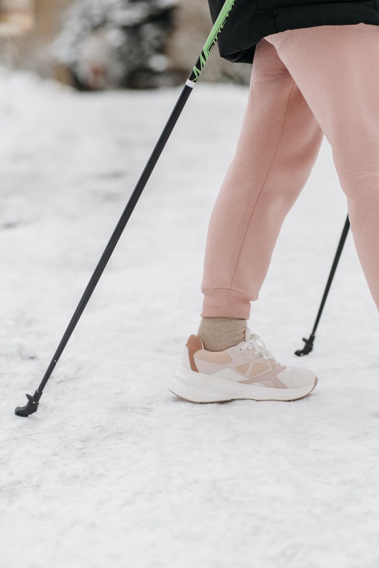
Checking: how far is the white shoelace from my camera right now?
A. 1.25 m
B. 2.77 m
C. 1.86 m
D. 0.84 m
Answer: C
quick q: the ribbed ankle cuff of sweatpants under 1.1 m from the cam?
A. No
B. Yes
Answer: A
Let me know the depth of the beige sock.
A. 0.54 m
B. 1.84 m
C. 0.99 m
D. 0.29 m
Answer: B
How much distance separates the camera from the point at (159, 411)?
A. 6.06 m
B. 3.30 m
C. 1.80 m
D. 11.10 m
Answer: C
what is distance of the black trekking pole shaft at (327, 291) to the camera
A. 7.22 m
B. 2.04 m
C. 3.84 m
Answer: B
